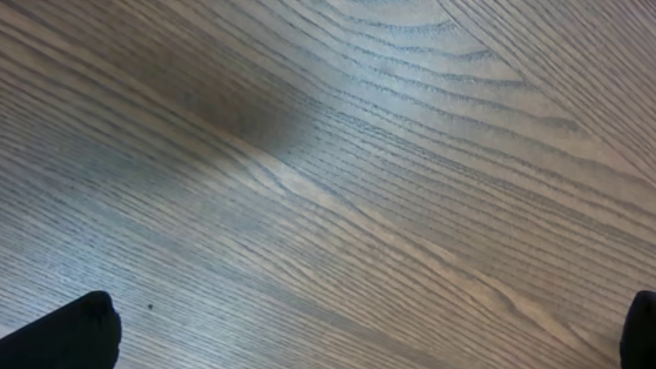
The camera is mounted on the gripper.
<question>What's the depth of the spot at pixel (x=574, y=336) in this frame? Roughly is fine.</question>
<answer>Estimated at 35 centimetres.</answer>
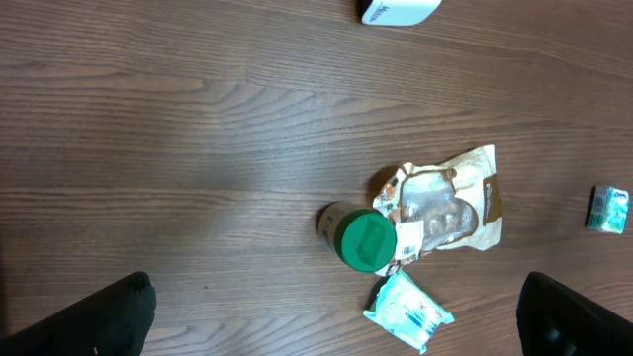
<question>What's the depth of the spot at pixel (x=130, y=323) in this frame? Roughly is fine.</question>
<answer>Estimated at 9 centimetres.</answer>
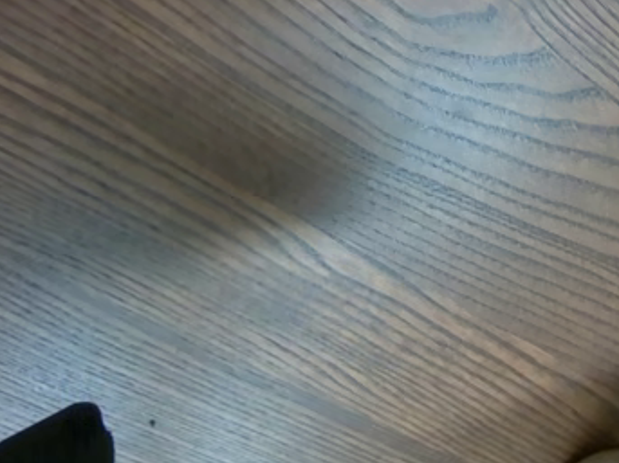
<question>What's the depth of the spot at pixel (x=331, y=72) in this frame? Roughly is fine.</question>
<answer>Estimated at 24 centimetres.</answer>
